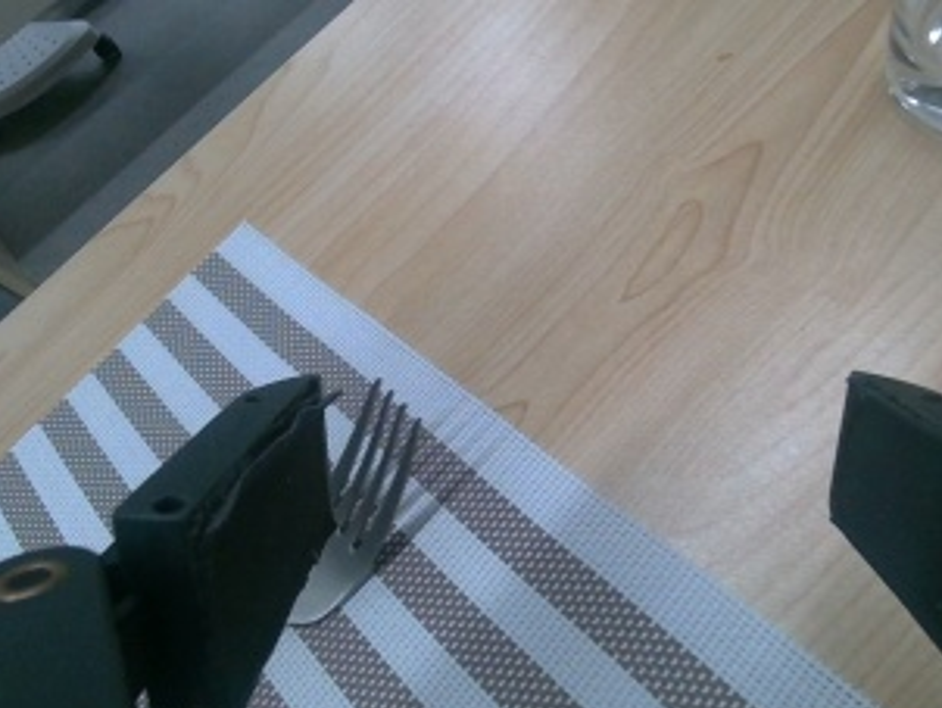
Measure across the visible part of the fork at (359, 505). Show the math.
Actual span ≈ 5.4 cm
Edges: (323, 615), (392, 408)
Span in the image = √((392 - 323)² + (615 - 408)²) = 218 px
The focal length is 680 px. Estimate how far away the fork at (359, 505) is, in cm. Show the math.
Distance = focal length · actual span / span in the image = 680 · 5.4 / 218 = 16.8 cm
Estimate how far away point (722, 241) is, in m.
0.18
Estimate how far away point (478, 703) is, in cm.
14.2
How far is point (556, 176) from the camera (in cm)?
20.5
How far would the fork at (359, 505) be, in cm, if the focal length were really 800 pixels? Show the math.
Distance = focal length · actual span / span in the image = 800 · 5.4 / 218 = 19.8 cm
